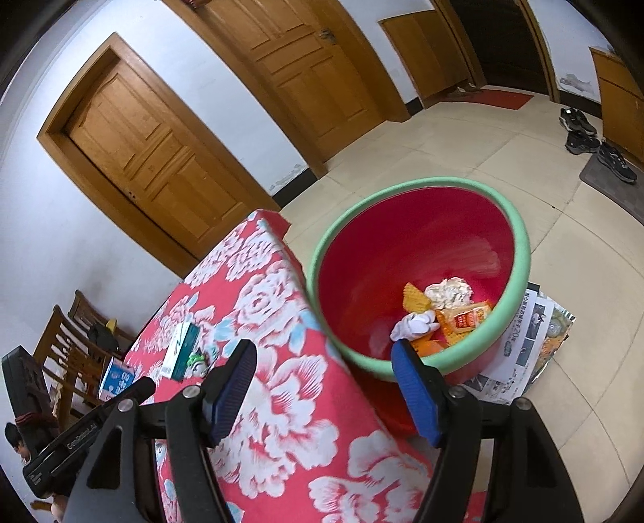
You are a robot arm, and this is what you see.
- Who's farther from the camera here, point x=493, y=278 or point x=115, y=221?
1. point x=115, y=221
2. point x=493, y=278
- 1
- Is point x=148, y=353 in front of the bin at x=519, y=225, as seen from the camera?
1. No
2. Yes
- 1
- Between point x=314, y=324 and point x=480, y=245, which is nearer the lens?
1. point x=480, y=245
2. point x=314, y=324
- 2
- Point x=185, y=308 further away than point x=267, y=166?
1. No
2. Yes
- 1
